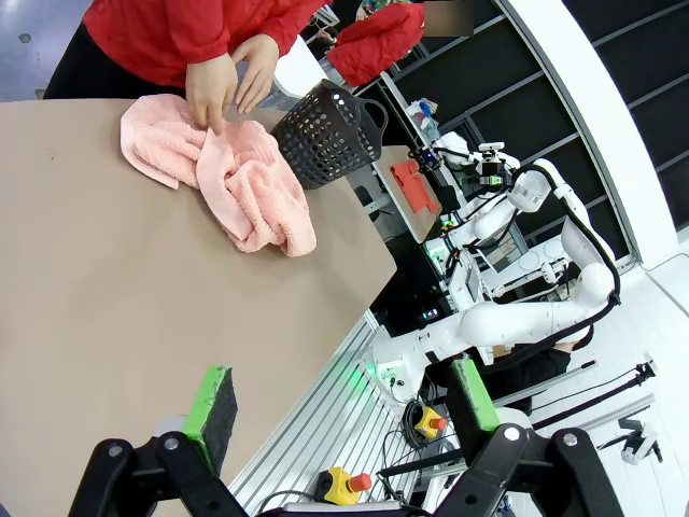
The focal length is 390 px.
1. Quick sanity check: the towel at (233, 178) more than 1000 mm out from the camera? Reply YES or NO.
NO
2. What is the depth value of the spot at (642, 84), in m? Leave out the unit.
3.297
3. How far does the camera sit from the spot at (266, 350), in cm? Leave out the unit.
60.9
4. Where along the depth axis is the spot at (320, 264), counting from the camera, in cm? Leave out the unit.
86.7
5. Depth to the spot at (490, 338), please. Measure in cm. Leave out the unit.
95.2
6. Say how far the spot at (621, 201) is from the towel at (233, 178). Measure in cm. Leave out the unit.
480.8
